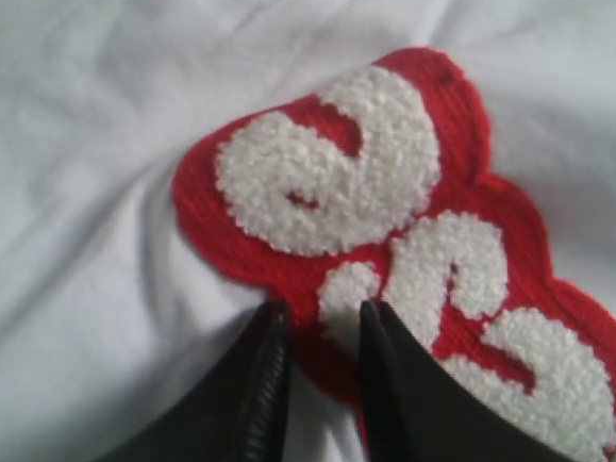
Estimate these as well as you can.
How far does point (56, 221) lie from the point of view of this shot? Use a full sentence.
Relative to the camera, point (56, 221) sits at a depth of 11.9 centimeters.
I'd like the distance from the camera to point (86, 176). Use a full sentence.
Point (86, 176) appears at a camera distance of 12.1 centimeters.
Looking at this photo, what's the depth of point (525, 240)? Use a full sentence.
The camera's distance to point (525, 240) comes out to 12.0 centimeters.
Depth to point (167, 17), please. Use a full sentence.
From the lens, point (167, 17) is about 12.2 centimeters away.
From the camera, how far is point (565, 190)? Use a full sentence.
From where the picture was taken, point (565, 190) is about 11.9 centimeters away.
